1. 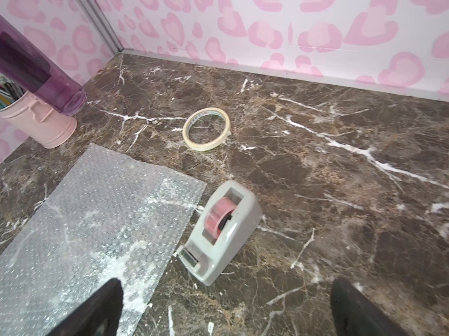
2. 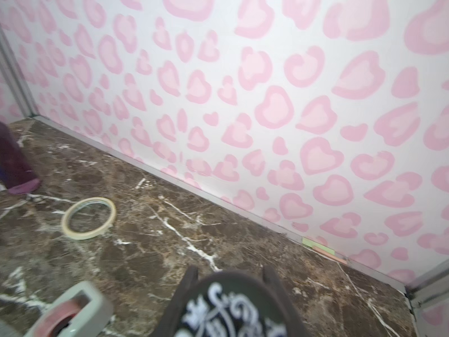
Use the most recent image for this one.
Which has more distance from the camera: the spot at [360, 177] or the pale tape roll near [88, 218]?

the pale tape roll near [88, 218]

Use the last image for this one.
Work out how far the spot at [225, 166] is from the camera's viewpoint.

45.6 centimetres

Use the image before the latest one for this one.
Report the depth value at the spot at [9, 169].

50.0 centimetres

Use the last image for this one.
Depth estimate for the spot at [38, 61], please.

53.8 centimetres

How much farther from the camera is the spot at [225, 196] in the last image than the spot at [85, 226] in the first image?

14.2 centimetres

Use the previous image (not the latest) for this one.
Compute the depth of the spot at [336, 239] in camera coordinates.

25.8 centimetres

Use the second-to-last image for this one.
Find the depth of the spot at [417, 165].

27.8 centimetres

